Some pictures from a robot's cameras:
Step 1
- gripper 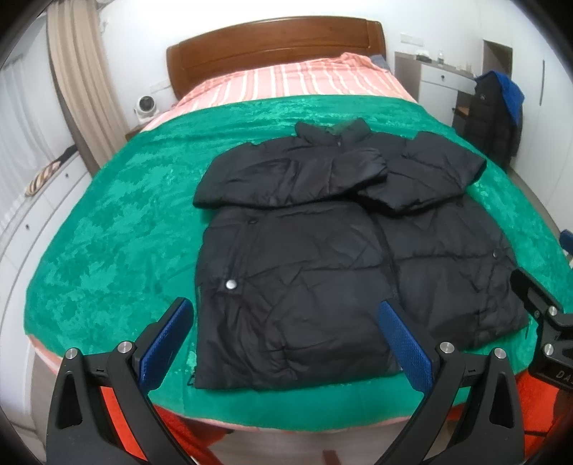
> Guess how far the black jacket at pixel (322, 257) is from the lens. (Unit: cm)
The distance from the camera to the black jacket at pixel (322, 257) comes out to 26.7 cm.
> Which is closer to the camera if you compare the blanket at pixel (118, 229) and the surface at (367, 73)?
For the blanket at pixel (118, 229) versus the surface at (367, 73), closer to the camera is the blanket at pixel (118, 229).
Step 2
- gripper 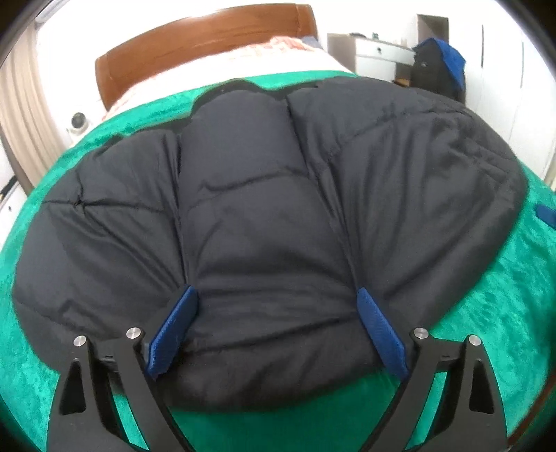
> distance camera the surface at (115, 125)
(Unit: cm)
The surface at (115, 125) lies at roughly 56.8 cm from the camera.
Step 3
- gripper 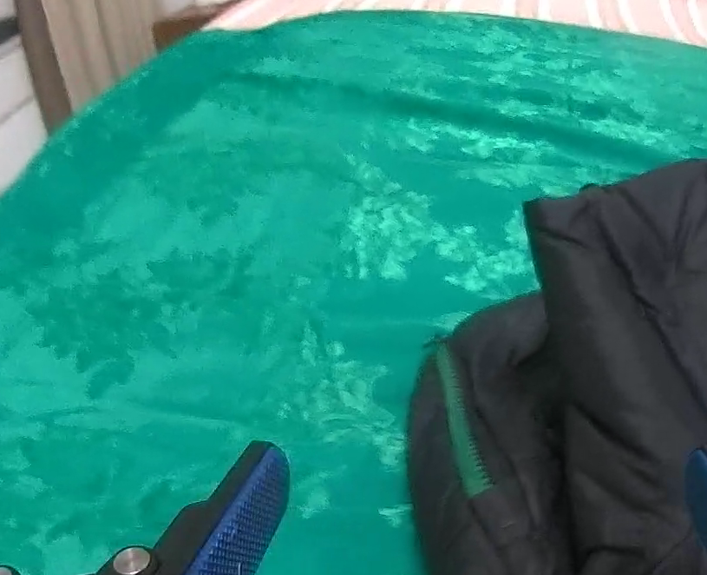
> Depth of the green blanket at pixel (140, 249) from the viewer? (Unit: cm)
The z-distance from the camera to the green blanket at pixel (140, 249) is 46.8 cm.
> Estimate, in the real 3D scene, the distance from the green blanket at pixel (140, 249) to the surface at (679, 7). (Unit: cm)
As the crow flies, the green blanket at pixel (140, 249) to the surface at (679, 7) is 130.6 cm.
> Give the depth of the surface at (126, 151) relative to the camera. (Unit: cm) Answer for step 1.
The camera sees the surface at (126, 151) at a depth of 85.4 cm.
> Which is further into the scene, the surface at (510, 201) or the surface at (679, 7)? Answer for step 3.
Of the surface at (510, 201) and the surface at (679, 7), the one sitting further away is the surface at (679, 7).
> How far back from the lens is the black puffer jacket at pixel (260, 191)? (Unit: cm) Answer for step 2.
In camera coordinates, the black puffer jacket at pixel (260, 191) has a depth of 12.3 cm.
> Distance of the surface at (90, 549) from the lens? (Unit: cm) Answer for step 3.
The distance between the lens and the surface at (90, 549) is 27.3 cm.
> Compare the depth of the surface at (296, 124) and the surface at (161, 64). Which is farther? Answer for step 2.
Of the pair the surface at (296, 124) and the surface at (161, 64), the one farther out is the surface at (161, 64).
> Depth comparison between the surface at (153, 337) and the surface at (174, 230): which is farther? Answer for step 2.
Between the surface at (174, 230) and the surface at (153, 337), the one that lies farther from the camera is the surface at (174, 230).
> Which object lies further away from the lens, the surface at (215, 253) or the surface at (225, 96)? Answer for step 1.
Of the surface at (215, 253) and the surface at (225, 96), the one farther from the camera is the surface at (225, 96).
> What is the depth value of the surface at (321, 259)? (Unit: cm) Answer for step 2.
The z-distance from the camera to the surface at (321, 259) is 11.1 cm.
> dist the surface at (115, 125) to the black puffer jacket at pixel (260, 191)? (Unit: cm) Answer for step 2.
The estimated distance from the black puffer jacket at pixel (260, 191) to the surface at (115, 125) is 82.6 cm.
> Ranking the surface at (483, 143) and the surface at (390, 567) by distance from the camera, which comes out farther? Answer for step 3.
Of the surface at (483, 143) and the surface at (390, 567), the camera is farther from the surface at (483, 143).
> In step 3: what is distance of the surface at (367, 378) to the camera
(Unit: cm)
The distance from the camera to the surface at (367, 378) is 34.4 cm.
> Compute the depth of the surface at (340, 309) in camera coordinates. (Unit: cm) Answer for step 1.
Judging by eye, the surface at (340, 309) is 22.4 cm from the camera.
